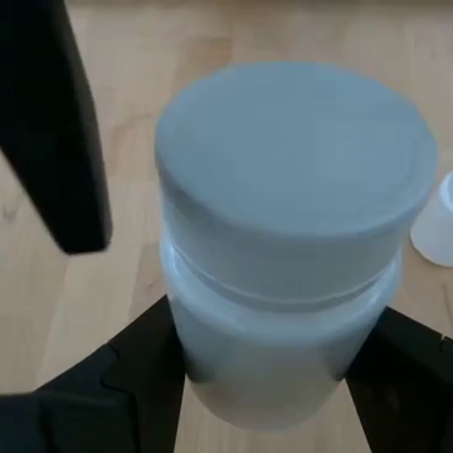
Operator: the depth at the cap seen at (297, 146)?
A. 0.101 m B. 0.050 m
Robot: B.
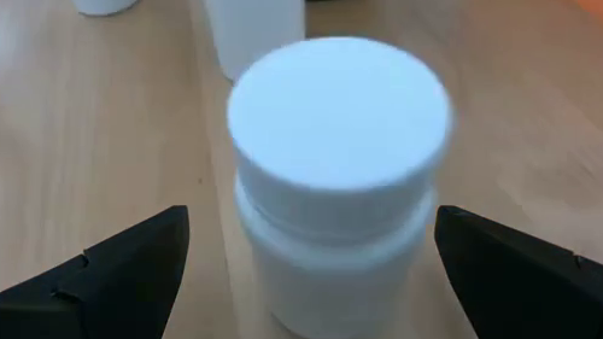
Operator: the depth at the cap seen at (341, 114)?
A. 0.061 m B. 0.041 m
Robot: A.
